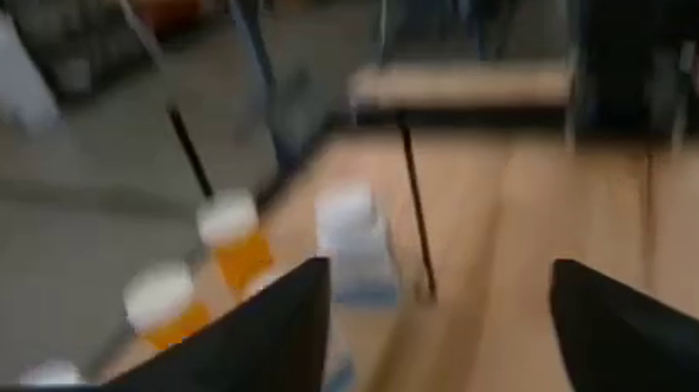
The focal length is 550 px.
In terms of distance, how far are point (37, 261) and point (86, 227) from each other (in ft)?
0.753

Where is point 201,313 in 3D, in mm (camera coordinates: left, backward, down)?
(98, -375, 79)

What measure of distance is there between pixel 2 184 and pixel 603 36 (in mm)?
3335

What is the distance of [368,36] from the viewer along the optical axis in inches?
148.36

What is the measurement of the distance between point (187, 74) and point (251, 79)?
658mm

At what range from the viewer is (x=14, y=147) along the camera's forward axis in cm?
357.1

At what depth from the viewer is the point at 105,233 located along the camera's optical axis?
2.403 m

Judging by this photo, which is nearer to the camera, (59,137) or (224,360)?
(224,360)

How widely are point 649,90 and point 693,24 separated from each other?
0.374 m

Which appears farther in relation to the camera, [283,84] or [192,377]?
[283,84]

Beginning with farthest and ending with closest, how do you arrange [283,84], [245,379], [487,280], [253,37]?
[283,84] > [253,37] > [487,280] > [245,379]

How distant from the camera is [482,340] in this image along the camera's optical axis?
0.407m

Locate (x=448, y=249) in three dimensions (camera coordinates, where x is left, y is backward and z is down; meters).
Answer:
(-0.093, -0.503, 0.050)

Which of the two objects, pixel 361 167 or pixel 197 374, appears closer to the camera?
pixel 197 374

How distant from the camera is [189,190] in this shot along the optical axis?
8.371ft

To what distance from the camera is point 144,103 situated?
3.699 meters

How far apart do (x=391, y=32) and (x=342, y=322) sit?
3.227 metres

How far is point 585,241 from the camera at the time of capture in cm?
46.5

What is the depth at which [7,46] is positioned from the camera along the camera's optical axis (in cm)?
359.9

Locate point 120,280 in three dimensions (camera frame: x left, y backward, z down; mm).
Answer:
(835, -2086, 309)

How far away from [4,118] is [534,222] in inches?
173.08

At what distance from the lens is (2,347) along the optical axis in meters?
1.917

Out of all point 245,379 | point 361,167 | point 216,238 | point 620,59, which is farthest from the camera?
point 361,167
